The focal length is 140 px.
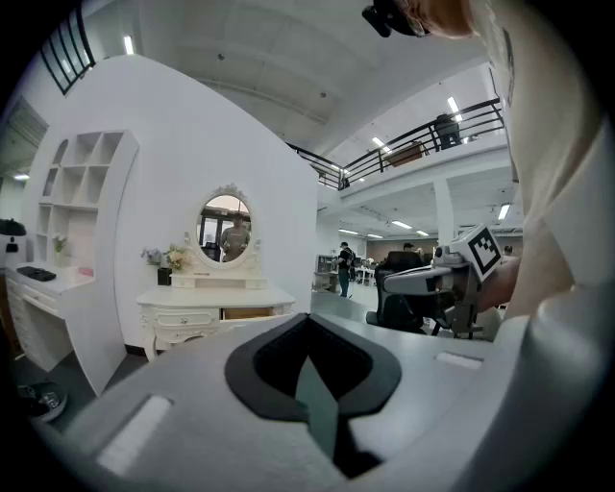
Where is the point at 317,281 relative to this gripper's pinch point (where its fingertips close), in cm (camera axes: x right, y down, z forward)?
(36.0, 141.4, 526.5)

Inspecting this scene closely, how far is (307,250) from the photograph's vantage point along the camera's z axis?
169.8 centimetres

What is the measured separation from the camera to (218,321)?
0.76m

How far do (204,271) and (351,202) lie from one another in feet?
14.38

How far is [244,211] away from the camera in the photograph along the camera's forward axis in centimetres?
131.4

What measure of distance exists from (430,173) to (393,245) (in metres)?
4.47

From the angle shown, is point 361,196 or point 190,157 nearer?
point 190,157

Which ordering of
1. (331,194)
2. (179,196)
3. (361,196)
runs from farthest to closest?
1. (331,194)
2. (361,196)
3. (179,196)

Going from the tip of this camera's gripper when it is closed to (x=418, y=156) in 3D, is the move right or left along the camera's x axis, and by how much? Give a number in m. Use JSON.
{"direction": "right", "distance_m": 2.655}

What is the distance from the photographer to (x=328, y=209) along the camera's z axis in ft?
16.87

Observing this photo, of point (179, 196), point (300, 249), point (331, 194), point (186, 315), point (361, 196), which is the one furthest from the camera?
point (331, 194)

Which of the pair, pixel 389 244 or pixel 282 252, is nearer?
pixel 282 252

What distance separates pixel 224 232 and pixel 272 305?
0.80 meters

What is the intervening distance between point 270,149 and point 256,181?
0.46 metres

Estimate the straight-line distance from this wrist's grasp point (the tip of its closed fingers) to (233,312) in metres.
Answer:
1.00

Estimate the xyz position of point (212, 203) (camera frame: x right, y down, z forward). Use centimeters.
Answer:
(-87.0, -36.0, 116.8)

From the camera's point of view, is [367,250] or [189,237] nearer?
[189,237]

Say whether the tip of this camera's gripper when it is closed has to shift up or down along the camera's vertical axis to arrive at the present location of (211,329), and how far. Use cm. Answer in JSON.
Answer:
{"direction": "down", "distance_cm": 48.7}

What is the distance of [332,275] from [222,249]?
4.68 metres

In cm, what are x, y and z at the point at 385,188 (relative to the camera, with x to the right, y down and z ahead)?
(197.6, -136.3, 330.0)

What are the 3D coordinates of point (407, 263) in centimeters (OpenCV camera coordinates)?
(102.9, 22.0, 131.3)

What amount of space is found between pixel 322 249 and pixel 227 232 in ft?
14.92

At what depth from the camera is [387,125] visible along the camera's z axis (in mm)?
4053

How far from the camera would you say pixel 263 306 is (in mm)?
911

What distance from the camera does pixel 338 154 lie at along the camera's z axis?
5.96 metres

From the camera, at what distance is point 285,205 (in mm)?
1548

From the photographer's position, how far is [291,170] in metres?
1.60
